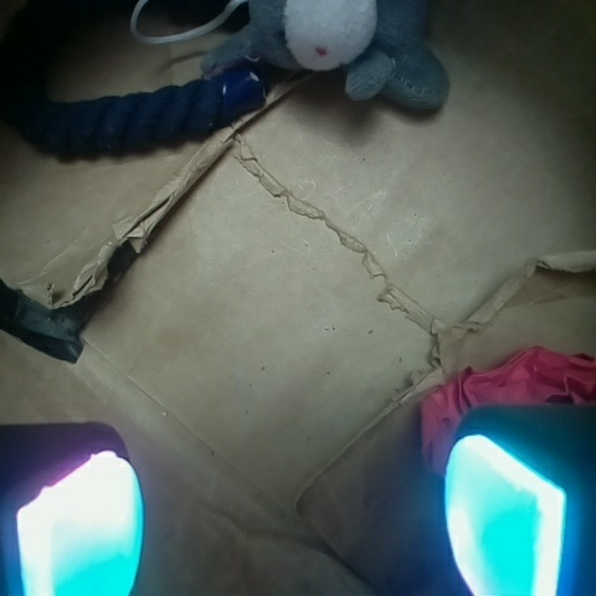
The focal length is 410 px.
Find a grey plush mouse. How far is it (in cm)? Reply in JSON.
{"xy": [373, 37], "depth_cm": 10.9}
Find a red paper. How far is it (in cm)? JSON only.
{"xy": [541, 375], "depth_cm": 11.9}
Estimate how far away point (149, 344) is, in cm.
15.4
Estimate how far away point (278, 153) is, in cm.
14.5
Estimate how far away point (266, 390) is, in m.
0.150
